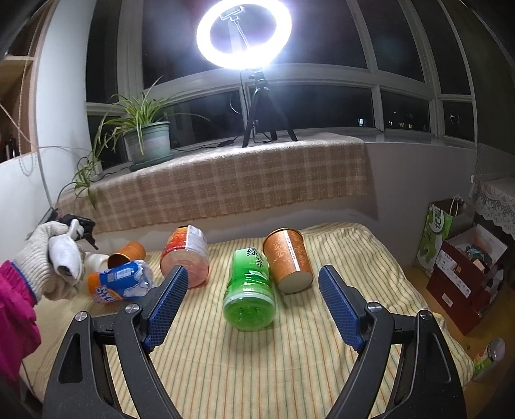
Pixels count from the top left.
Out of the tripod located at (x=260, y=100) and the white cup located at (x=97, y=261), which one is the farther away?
The tripod
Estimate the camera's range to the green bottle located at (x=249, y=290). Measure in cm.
21cm
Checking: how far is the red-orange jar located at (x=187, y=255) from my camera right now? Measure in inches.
11in
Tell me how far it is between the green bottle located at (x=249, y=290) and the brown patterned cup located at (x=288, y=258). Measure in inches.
3in
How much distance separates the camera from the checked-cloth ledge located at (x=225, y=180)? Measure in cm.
40cm
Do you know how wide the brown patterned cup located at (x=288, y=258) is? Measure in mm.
57mm
